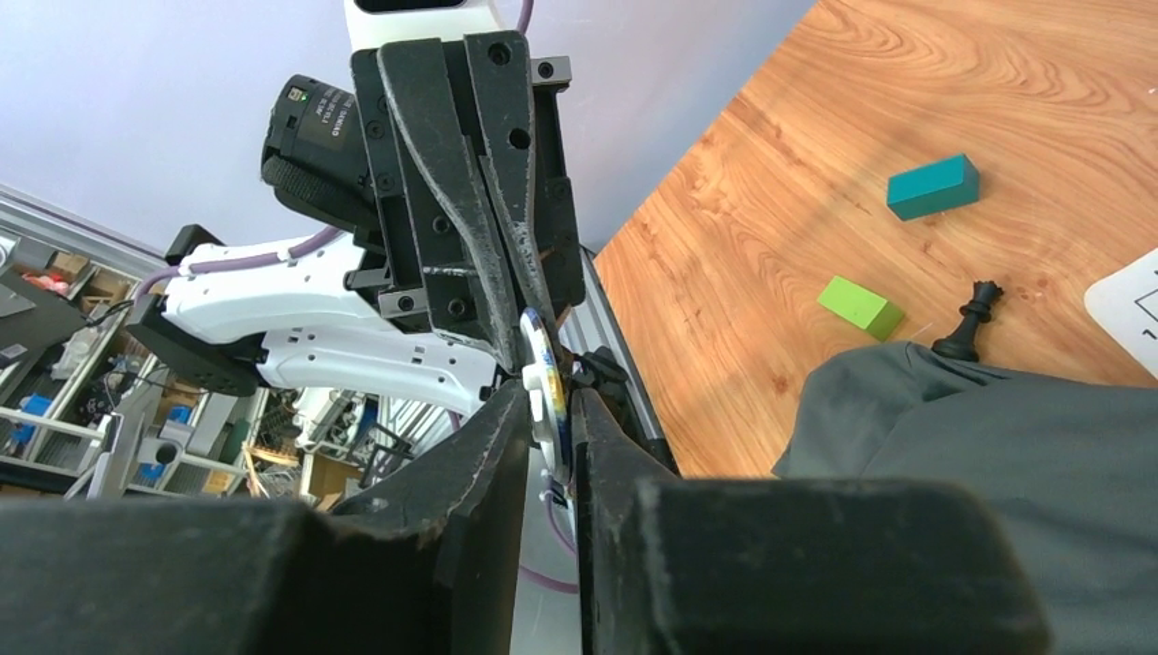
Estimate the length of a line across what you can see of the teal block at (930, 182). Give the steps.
Actual span ≈ 3.3 cm
Edges: (925, 165), (940, 211)
Apparent span = √((940 − 925)² + (211 − 165)²) = 48 px
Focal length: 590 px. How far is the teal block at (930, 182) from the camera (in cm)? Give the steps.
Distance from the camera = focal length × actual span / apparent span = 590 × 3.3 / 48 = 40.6 cm
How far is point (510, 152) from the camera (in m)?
0.184
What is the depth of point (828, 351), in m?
0.435
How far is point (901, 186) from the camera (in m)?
0.414
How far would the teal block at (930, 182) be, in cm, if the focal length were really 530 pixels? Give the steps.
Distance from the camera = focal length × actual span / apparent span = 530 × 3.3 / 48 = 36.4 cm
